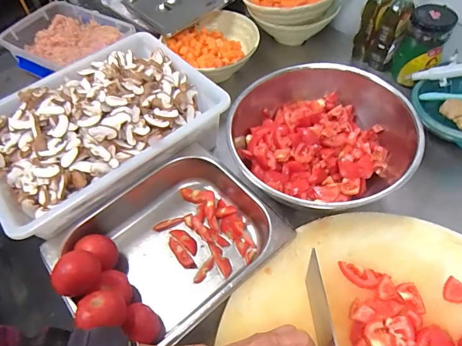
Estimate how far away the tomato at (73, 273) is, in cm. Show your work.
Endpoints: (50, 273), (101, 273)
Real span: about 7.5 cm
Span in the image = 101 - 50 = 51 px
Focal length: about 360 px
Depth = focal length * real span / span in the image = 360 * 7.5 / 51 = 52.9 cm
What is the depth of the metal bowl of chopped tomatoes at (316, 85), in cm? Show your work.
Endpoints: (226, 137), (425, 137)
Real span: about 34.7 cm
Span in the image = 425 - 226 = 199 px
Depth = focal length * real span / span in the image = 360 * 34.7 / 199 = 62.8 cm
